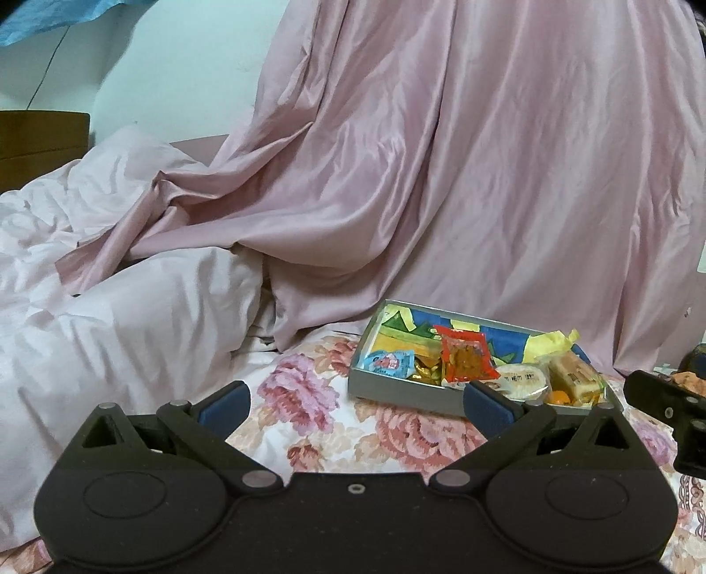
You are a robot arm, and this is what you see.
- Estimate depth: the red snack packet seen at (467, 356). A rough figure will do.
- 39 cm.
- What distance is the rumpled pale duvet seen at (110, 309) from the camera at? A rough figure will do.
- 23 cm.
- Guess how far the wrapped cake seen at (574, 375) is from the lens. A rough figure will do.
- 34 cm.
- Which of these is closer to the viewer: the surface at (440, 214) or the small blue packet seen at (388, 362)?
- The small blue packet seen at (388, 362).
- What's the depth to the small orange seen at (558, 396)? A rough figure will do.
- 32 cm.
- camera to the shallow grey box seen at (397, 391) distance pls
A rough figure will do.
- 34 cm.
- What is the distance between the surface at (455, 423) and the red snack packet seen at (467, 356), measured point to point? A rough figure will do.
- 9 cm.
